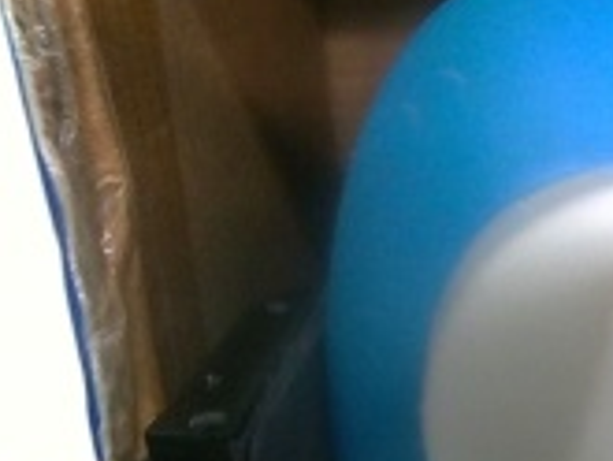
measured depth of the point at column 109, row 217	8.9 cm
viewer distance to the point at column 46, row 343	28.9 cm
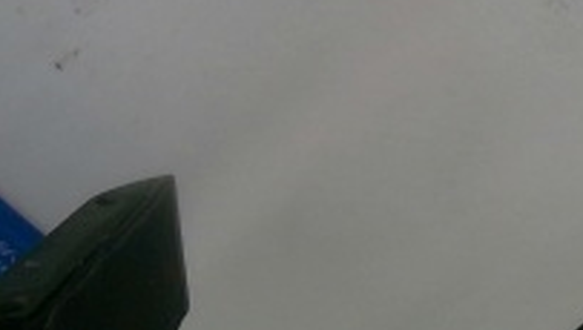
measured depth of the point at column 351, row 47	23.6 cm
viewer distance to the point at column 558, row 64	23.6 cm
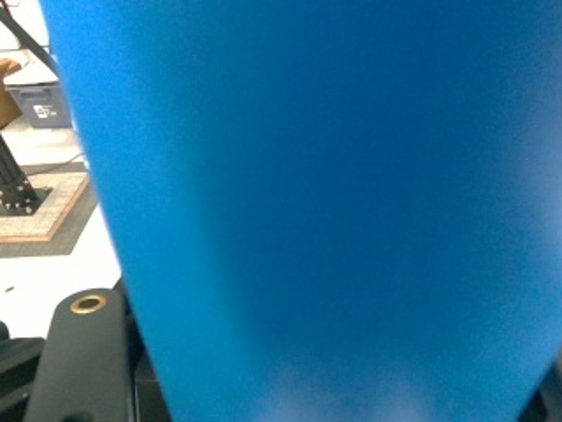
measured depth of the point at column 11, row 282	127.5 cm
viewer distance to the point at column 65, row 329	7.5 cm
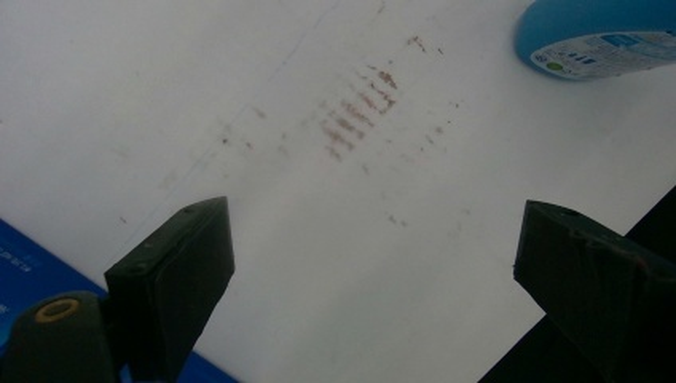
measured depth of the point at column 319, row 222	26.4 cm
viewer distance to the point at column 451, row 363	29.6 cm
